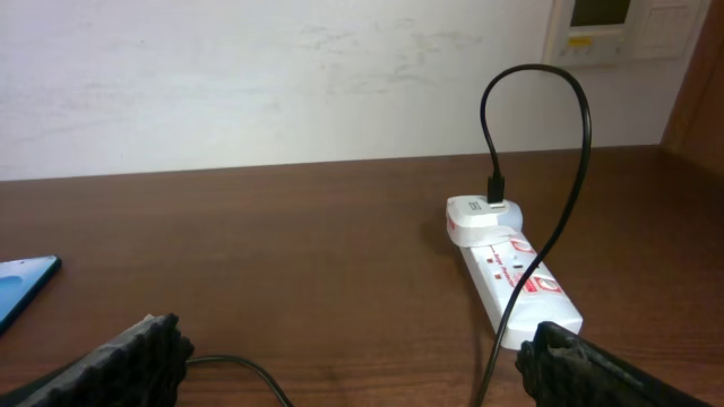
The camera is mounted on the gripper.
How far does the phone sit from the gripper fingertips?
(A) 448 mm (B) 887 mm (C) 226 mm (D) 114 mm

(A) 448 mm

